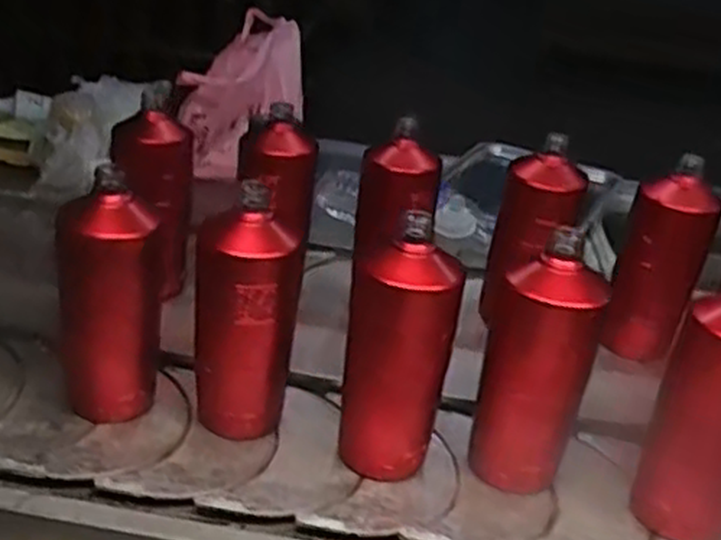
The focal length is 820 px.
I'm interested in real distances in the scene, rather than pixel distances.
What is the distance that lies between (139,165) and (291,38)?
563mm

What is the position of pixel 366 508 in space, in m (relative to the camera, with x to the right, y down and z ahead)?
(0.004, 0.183, 0.632)

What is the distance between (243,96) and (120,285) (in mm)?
691

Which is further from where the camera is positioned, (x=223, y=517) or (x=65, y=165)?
(x=65, y=165)

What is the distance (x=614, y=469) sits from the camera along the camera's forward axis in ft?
2.356

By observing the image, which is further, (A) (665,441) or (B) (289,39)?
(B) (289,39)

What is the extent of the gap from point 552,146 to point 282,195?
0.285m

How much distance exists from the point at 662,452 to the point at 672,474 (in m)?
0.018

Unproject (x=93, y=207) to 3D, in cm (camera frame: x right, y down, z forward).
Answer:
(-21.0, -4.9, 63.8)

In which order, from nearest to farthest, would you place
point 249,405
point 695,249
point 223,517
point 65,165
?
point 223,517 → point 249,405 → point 695,249 → point 65,165

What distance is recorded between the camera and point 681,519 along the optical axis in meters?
0.640

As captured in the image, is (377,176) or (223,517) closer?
(223,517)

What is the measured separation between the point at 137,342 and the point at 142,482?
0.121 metres

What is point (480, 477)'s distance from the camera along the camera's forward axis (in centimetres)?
69.4

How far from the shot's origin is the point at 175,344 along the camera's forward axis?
821 mm

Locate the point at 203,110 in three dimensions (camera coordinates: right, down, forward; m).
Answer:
(-0.262, -0.266, 1.359)

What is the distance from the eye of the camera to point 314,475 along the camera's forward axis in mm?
664

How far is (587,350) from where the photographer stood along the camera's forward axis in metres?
0.639

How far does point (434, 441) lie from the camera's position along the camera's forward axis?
2.367 ft

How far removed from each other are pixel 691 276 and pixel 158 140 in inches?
22.53

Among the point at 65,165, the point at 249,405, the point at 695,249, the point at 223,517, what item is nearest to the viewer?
the point at 223,517

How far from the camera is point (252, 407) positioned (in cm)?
66.9

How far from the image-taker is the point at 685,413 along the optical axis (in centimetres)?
63.6
